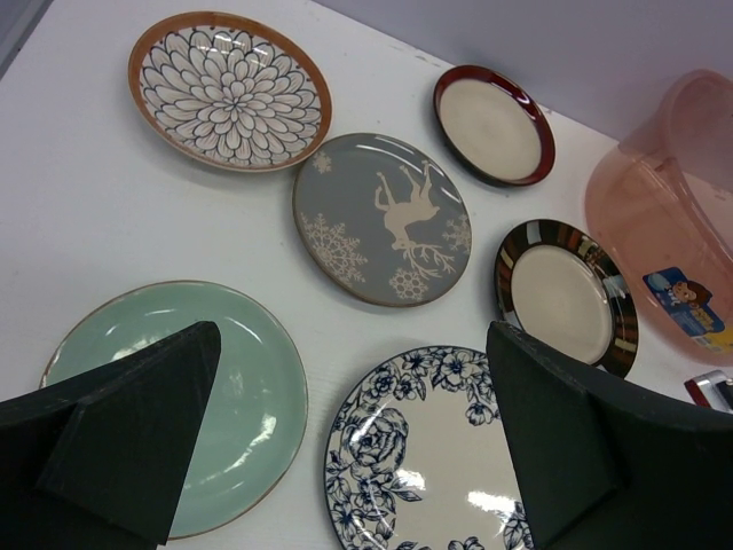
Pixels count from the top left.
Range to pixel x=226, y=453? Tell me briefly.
Its depth is about 0.357 metres.
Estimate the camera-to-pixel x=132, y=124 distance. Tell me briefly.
The depth is 0.434 metres.
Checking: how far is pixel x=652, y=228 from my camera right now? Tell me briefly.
I'd estimate 0.543 metres.
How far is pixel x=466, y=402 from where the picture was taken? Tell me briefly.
Approximately 0.461 metres.
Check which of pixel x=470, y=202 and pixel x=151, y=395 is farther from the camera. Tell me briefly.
Probably pixel x=470, y=202.
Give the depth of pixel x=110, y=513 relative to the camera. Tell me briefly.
It's 0.088 metres away.
